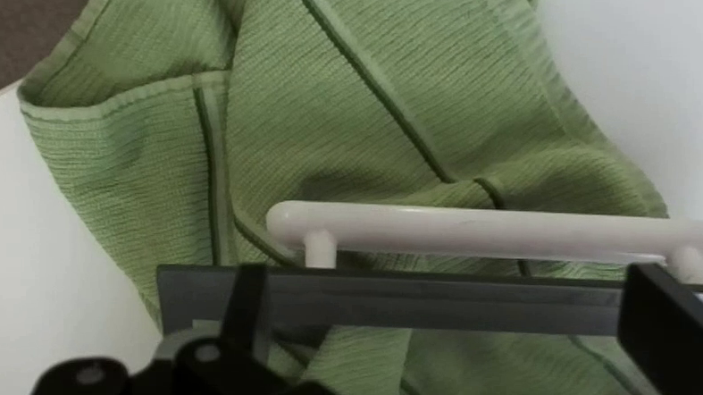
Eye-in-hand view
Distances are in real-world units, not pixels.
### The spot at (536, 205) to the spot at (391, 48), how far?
3.9 in.

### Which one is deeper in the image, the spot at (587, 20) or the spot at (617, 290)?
The spot at (587, 20).

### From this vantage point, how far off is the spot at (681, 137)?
12.8 in.

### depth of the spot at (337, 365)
11.6 in.

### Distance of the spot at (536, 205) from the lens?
12.1 in.

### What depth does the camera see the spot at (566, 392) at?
12.9 in.

